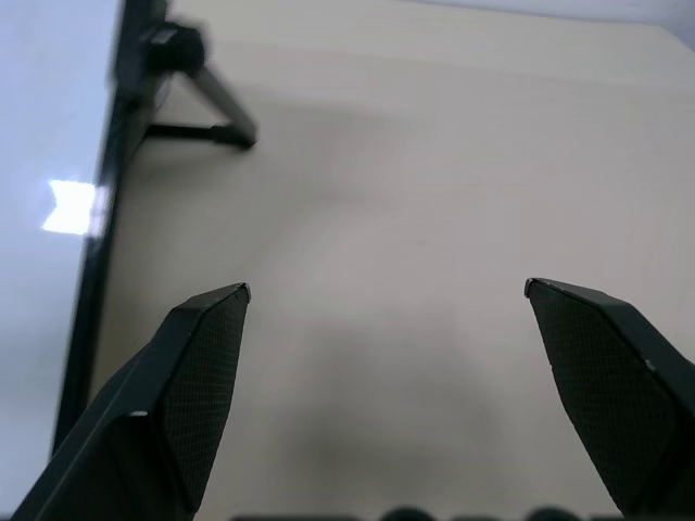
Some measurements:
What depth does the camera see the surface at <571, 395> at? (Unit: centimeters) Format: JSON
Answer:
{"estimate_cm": 8.4}
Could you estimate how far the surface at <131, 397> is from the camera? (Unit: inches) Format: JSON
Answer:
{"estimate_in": 2.3}
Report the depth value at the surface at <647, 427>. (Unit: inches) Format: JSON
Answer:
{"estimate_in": 2.5}
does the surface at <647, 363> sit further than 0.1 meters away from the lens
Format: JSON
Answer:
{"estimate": false}
